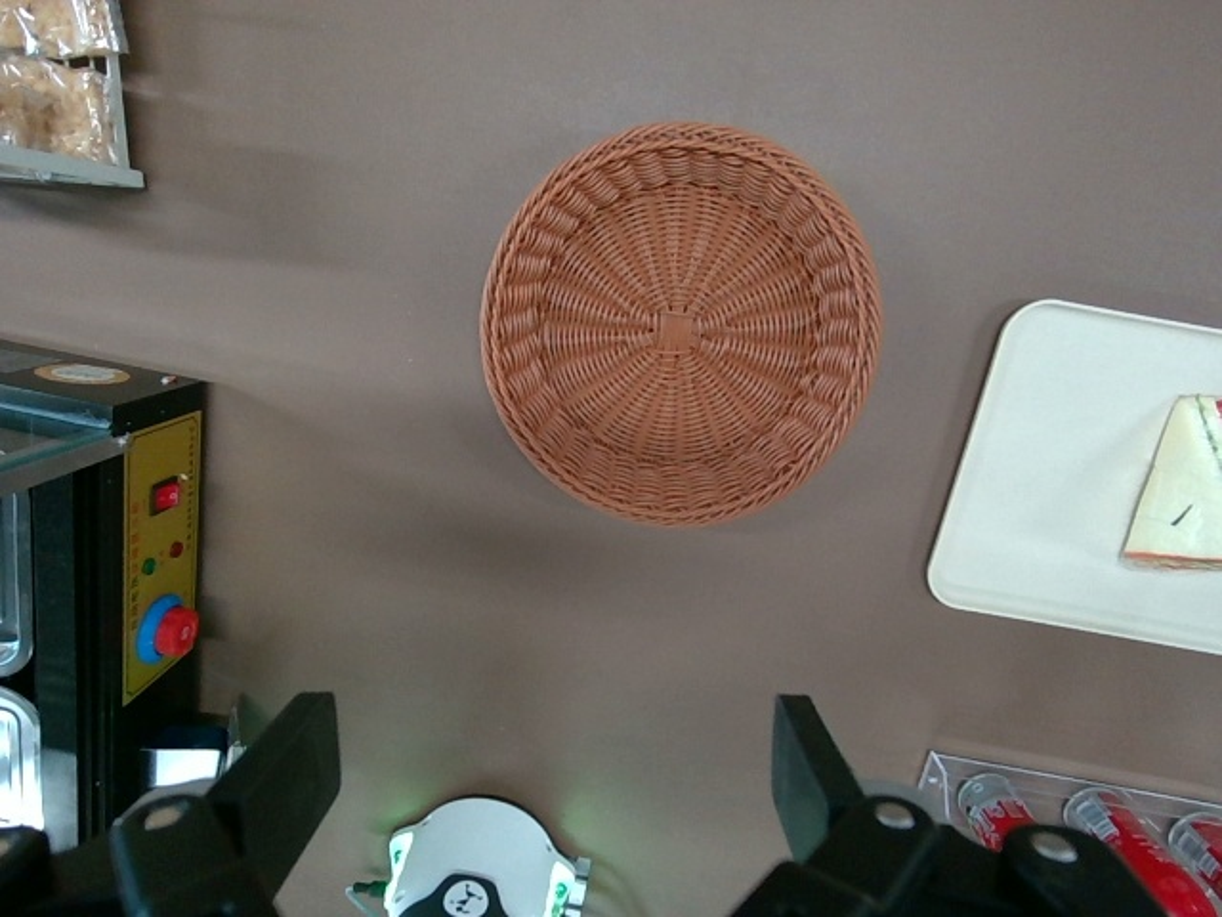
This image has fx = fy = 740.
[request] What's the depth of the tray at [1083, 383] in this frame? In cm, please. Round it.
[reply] 59
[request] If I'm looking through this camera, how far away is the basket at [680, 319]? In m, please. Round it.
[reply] 0.58
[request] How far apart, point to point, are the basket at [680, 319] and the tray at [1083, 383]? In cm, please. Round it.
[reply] 33
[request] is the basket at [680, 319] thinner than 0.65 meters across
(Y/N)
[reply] Y
